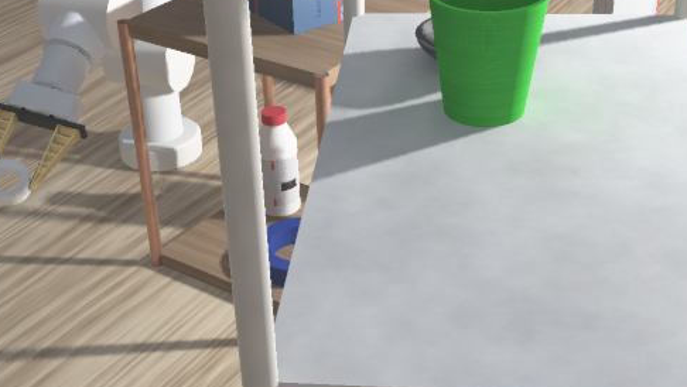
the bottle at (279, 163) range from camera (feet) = 4.5
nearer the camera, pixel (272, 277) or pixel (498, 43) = pixel (498, 43)
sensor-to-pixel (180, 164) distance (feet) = 5.1
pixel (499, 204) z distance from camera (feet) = 2.1
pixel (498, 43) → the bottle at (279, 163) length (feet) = 2.3
